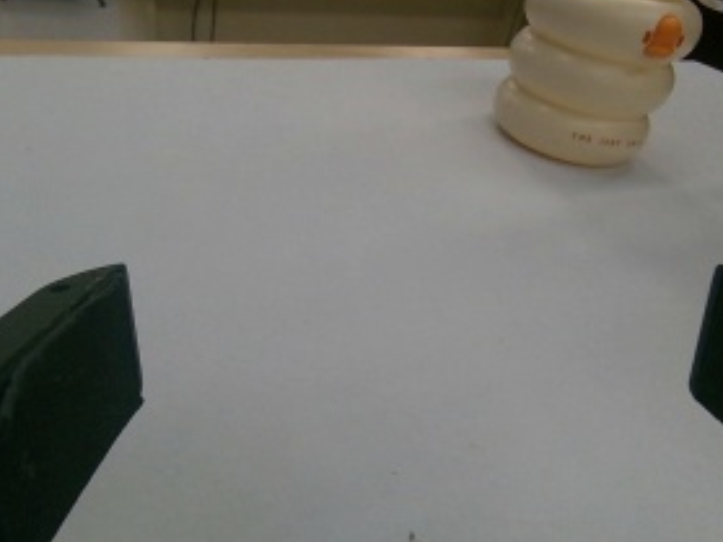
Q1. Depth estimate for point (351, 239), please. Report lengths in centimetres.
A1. 25.3 cm.

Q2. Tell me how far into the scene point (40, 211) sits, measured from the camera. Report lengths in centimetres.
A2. 23.0 cm.

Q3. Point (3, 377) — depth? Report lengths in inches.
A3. 2.3 in.

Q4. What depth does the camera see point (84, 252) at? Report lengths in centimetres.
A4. 21.4 cm.

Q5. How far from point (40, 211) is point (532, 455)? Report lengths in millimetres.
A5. 210 mm.

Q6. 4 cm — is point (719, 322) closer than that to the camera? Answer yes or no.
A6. No.

